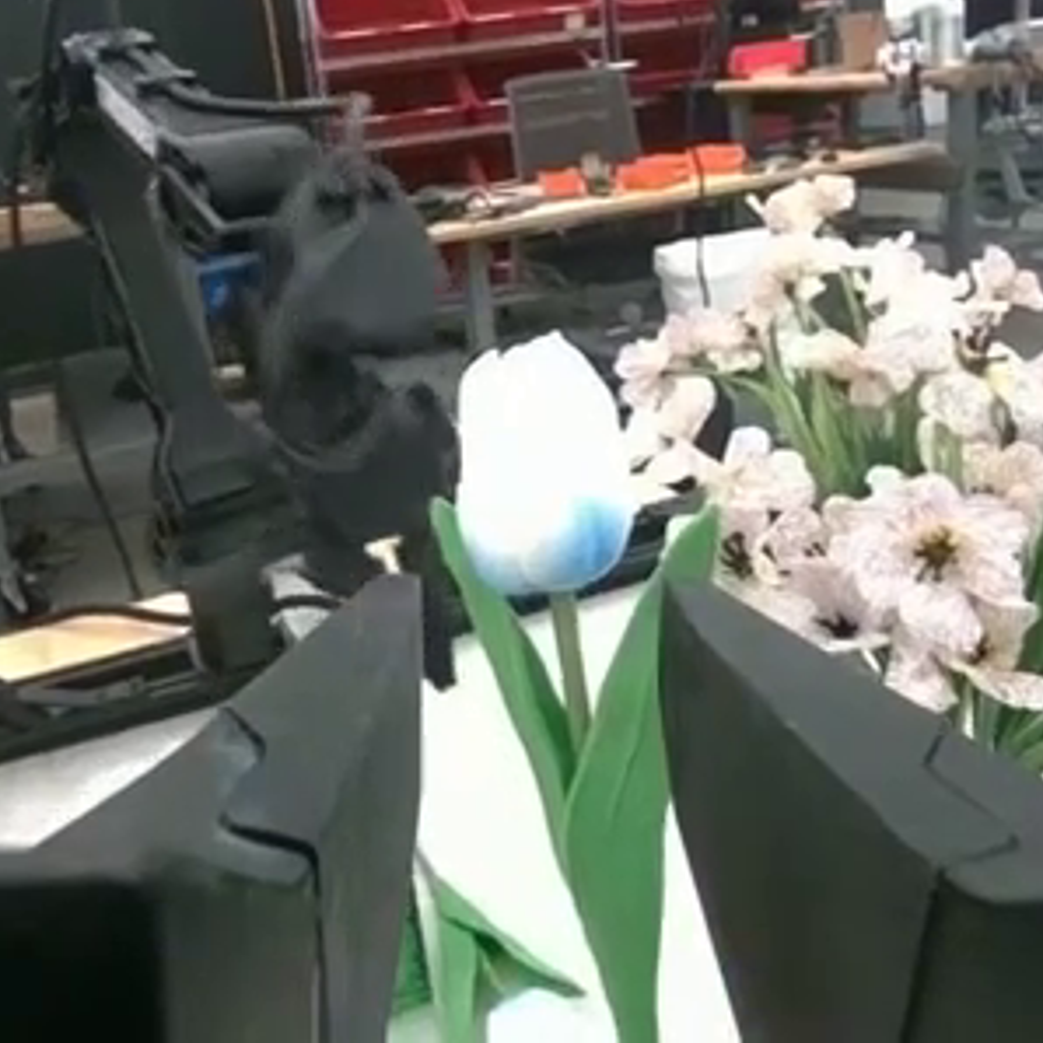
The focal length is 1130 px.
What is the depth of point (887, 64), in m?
3.548
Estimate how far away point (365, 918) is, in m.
0.071
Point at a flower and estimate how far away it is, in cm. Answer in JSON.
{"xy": [547, 505], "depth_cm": 19.7}
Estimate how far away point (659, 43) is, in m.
4.443
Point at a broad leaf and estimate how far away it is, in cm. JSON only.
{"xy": [617, 803], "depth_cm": 19.3}
